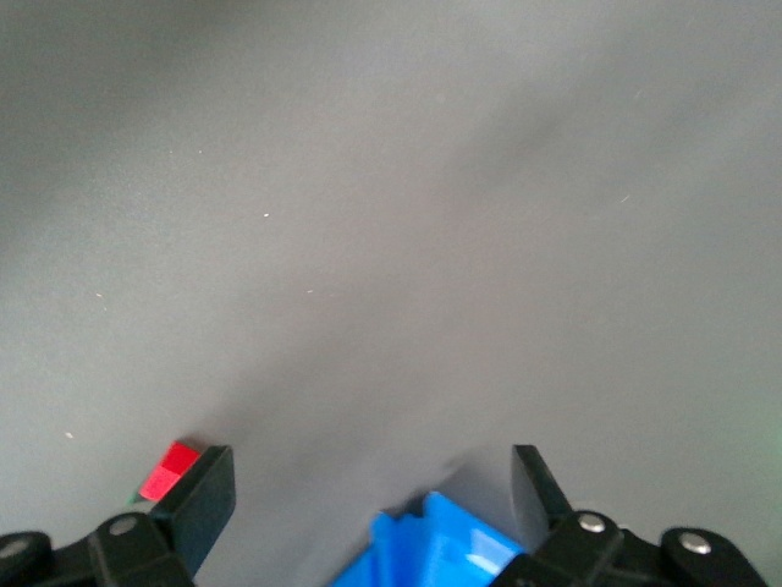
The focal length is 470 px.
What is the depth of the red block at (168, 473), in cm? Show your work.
Physical span ≈ 5.6 cm
Endpoints: (150, 499), (188, 446)
Span in pixels = √((188 - 150)² + (499 - 446)²) = 65 px
Depth = focal length · physical span / span in pixels = 470 · 5.6 / 65 = 40.5 cm
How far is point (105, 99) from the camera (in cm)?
32.4
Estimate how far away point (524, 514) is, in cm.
13.1
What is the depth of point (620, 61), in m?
0.357
